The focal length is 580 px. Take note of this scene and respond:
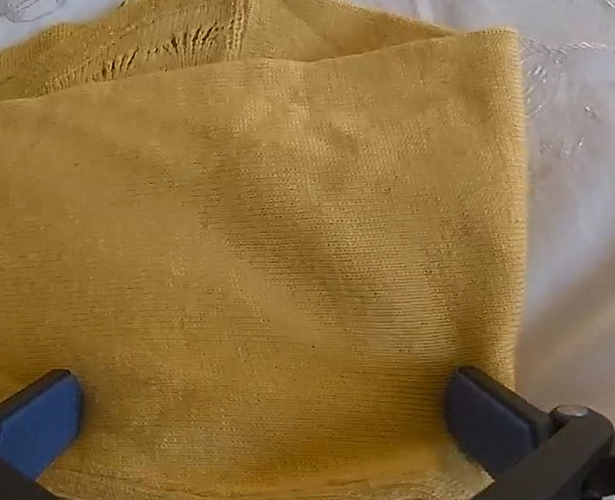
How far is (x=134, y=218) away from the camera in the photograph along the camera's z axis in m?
0.15

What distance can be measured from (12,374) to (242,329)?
6.2 centimetres

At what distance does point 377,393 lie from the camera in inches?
5.10

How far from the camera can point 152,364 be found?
0.13 meters

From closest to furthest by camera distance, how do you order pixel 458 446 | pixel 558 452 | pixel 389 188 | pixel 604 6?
pixel 558 452 < pixel 458 446 < pixel 389 188 < pixel 604 6

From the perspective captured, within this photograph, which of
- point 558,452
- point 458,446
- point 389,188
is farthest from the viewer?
point 389,188

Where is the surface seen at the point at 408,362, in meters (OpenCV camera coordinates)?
(0.023, 0.026, 0.131)

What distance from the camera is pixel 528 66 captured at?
166mm

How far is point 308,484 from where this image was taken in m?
0.12

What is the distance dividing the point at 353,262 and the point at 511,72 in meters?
0.07

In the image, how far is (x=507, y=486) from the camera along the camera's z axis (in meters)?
0.07

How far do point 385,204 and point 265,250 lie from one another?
0.107ft

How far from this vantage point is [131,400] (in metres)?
0.13

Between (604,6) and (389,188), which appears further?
(604,6)

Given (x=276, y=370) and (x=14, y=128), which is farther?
(x=14, y=128)

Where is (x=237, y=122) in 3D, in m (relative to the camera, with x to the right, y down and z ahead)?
(-0.019, -0.035, 0.159)

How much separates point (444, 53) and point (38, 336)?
0.14 meters

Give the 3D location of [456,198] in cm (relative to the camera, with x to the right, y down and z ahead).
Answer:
(3.8, -1.3, 14.6)

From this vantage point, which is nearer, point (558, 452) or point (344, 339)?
point (558, 452)

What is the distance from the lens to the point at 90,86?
0.562ft

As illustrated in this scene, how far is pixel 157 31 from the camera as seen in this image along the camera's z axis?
0.18m

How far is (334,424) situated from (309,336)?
22 mm
